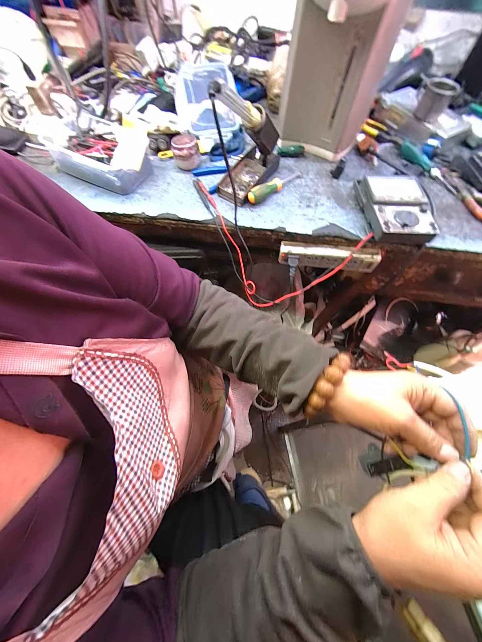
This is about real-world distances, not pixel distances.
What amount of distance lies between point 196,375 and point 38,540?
0.243m

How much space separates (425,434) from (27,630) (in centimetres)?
33.9

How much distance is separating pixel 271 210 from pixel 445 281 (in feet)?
1.598

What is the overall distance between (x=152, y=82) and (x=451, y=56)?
3.168 feet

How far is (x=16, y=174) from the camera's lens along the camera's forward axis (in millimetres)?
172

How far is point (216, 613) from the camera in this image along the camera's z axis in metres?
0.241

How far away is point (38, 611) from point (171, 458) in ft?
0.393

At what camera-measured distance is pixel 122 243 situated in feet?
0.856

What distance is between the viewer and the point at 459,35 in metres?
0.736

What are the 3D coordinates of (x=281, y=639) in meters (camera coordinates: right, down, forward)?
(0.036, 0.287, 0.216)

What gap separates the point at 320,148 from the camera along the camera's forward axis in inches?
23.42

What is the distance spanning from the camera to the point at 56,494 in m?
0.178

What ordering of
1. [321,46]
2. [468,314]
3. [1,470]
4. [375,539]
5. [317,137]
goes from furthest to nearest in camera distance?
1. [468,314]
2. [317,137]
3. [321,46]
4. [375,539]
5. [1,470]

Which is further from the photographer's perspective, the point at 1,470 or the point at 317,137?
the point at 317,137

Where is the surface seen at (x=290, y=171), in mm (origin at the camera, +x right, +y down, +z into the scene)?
(121, -366, 585)

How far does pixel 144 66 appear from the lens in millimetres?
698

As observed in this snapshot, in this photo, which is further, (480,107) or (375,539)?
(480,107)

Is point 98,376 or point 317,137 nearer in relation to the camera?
point 98,376

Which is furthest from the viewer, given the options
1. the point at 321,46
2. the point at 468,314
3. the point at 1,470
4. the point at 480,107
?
the point at 468,314

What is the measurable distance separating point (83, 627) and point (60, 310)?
247 mm

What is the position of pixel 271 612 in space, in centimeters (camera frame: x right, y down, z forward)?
(2.8, 27.0, 22.2)

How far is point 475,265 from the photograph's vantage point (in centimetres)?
55.1

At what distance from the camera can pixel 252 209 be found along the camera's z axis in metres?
0.525
